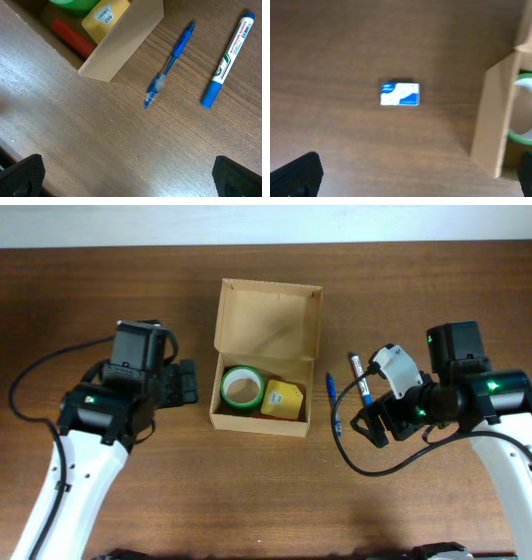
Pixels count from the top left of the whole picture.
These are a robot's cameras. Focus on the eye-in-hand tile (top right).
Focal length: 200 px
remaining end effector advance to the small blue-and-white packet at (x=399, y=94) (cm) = 18.7
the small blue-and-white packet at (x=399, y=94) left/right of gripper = left
